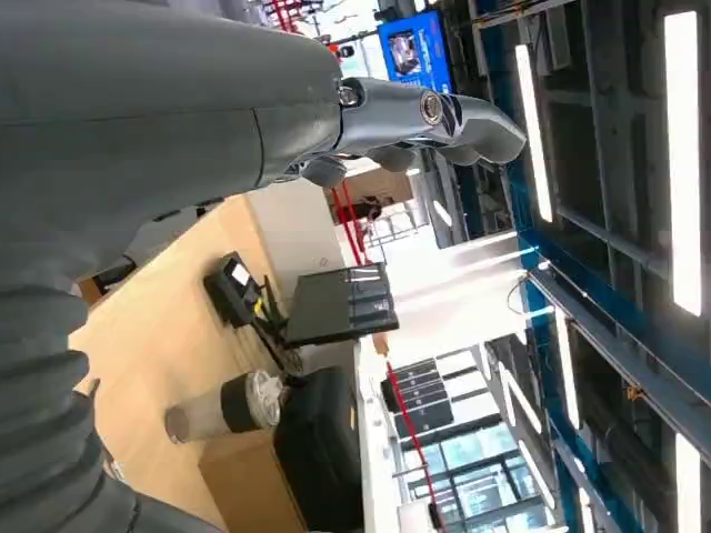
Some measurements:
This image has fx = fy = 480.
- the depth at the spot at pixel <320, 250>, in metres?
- ~1.639 metres.
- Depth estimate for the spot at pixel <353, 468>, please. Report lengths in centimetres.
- ~78.4 centimetres.
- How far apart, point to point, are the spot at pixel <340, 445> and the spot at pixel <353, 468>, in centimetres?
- ~4.5 centimetres.
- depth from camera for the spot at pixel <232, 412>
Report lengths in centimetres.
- ~72.1 centimetres.
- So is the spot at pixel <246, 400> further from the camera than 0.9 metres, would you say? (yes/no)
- No.
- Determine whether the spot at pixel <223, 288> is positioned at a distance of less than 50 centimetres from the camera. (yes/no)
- No.
